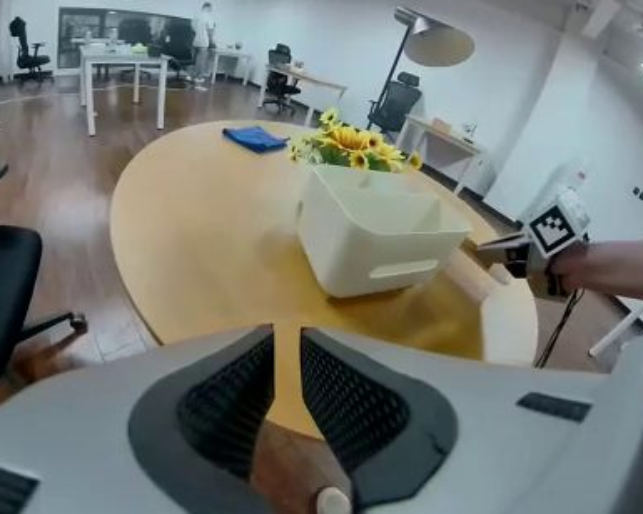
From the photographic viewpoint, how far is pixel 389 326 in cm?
34.4

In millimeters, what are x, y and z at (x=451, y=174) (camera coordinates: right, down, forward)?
(1974, -1148, 3455)

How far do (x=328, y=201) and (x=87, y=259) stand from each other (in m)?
1.278

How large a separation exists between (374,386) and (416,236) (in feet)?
0.778

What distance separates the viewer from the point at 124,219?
29.7 centimetres

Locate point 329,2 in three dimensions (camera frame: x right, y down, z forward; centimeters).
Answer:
(30.0, -455.8, 312.9)

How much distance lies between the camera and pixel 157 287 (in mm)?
256

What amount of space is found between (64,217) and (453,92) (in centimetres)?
450.8

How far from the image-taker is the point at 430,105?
3.237m

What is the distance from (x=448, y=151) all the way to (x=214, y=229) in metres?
3.926

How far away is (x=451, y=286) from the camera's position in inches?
18.09

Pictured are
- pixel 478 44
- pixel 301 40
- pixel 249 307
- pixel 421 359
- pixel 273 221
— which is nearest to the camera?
pixel 421 359

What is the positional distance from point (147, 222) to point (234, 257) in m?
0.140

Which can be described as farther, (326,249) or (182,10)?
(182,10)

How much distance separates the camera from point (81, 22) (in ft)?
6.148

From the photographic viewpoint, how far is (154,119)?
2.153 meters

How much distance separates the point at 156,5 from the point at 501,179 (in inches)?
258.11

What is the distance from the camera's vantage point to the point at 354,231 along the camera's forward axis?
26.3 cm

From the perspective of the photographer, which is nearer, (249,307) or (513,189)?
(249,307)

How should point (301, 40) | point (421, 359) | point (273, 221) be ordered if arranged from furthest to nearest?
point (301, 40) → point (273, 221) → point (421, 359)

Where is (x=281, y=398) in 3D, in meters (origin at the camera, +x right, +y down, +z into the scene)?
(-0.034, 0.133, 0.229)

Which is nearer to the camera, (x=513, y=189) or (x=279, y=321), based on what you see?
(x=279, y=321)

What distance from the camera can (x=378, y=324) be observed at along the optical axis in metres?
0.339
